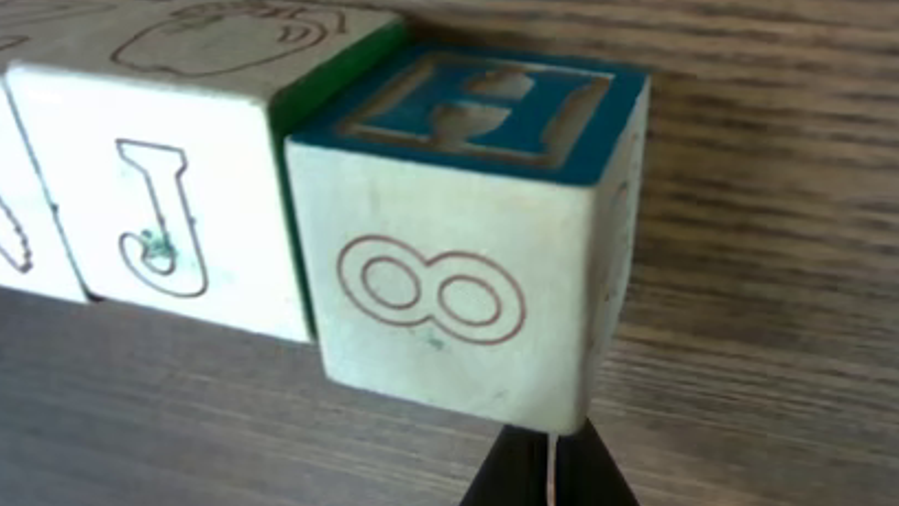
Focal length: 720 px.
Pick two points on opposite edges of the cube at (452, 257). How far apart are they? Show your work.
True size ≈ 4.0 cm
Edges: (437, 406), (475, 50)
Size in pixels = √((475 − 437)² + (406 − 50)²) = 358 px
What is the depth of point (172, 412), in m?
0.146
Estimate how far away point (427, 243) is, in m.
0.065
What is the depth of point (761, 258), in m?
0.092
